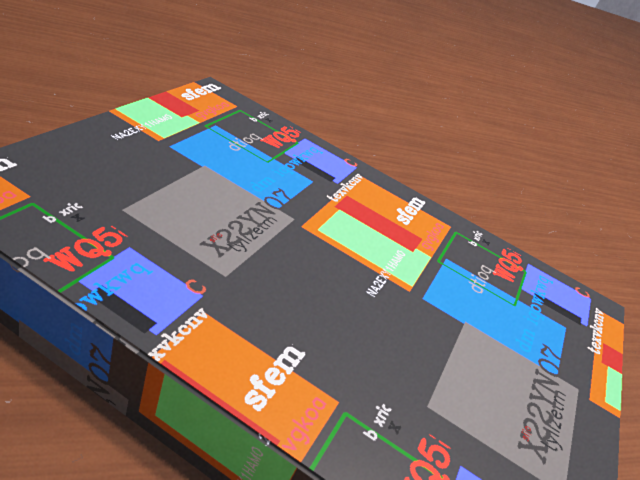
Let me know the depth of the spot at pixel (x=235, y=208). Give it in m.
approximately 0.183 metres
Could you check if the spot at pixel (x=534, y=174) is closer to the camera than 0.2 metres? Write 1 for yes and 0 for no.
0
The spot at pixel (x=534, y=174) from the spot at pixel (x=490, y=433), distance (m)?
approximately 0.247 metres
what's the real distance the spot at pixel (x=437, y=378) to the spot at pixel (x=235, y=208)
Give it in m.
approximately 0.083 metres
